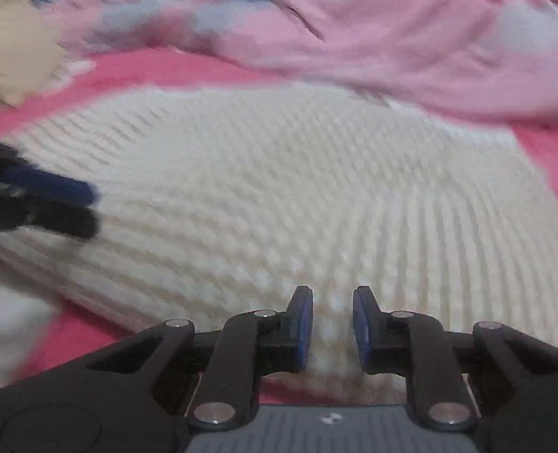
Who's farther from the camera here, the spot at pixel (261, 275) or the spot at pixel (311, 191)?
The spot at pixel (311, 191)
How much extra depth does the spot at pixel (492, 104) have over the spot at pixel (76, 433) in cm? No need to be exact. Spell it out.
Forty-three centimetres
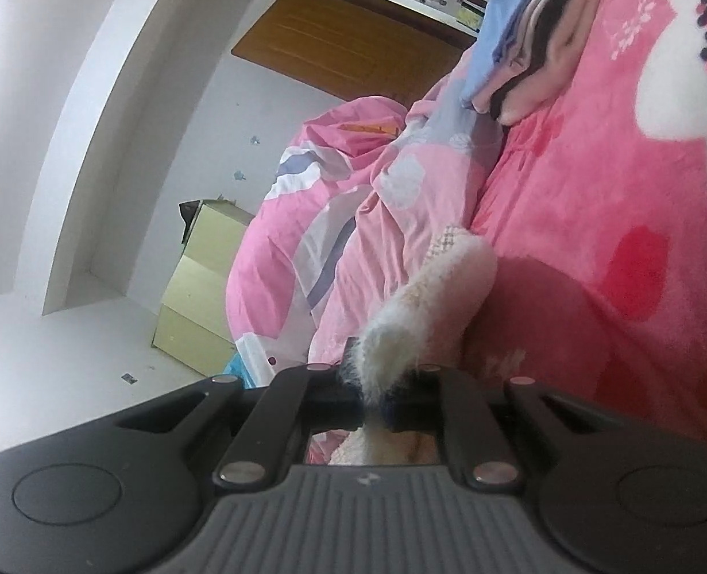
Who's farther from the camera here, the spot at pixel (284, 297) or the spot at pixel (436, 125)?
The spot at pixel (284, 297)
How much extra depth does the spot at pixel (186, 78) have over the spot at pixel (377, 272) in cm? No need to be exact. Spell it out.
One hundred eighty-seven centimetres
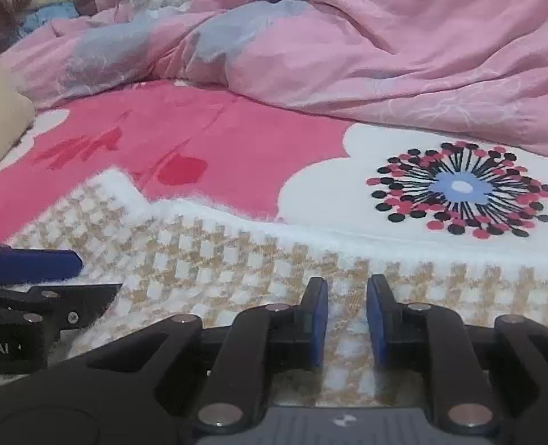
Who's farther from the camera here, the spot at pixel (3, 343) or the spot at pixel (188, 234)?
The spot at pixel (188, 234)
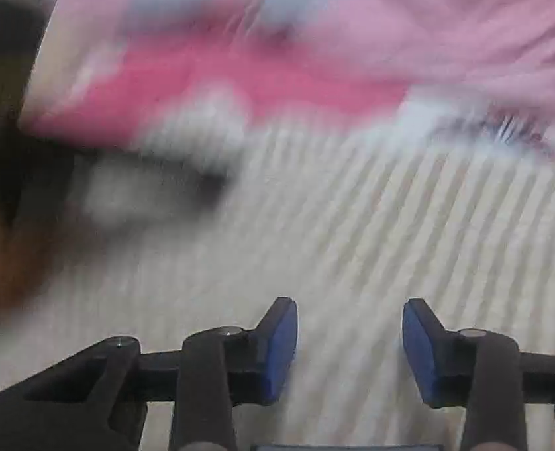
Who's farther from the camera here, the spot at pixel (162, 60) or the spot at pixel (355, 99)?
The spot at pixel (162, 60)
